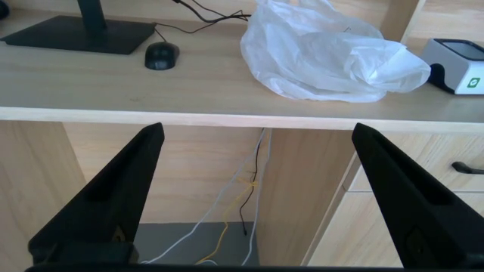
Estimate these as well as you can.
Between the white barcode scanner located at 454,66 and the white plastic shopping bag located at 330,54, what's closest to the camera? the white plastic shopping bag
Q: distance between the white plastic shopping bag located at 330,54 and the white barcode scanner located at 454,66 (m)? 0.306 m
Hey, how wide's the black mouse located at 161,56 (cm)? 5.3 cm
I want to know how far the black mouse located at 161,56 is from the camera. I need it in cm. 41.6 cm
